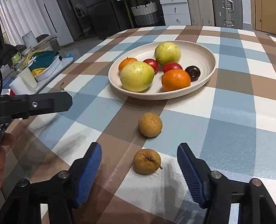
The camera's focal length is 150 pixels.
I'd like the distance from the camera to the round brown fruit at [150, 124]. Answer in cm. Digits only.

16.4

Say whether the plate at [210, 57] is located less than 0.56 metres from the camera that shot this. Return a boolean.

true

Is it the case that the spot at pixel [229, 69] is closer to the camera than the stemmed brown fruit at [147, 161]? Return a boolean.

false

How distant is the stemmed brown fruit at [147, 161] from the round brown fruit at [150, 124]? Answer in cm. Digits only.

4.5

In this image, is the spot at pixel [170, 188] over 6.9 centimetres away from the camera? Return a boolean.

true

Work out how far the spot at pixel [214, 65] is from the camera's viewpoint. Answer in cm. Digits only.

21.1

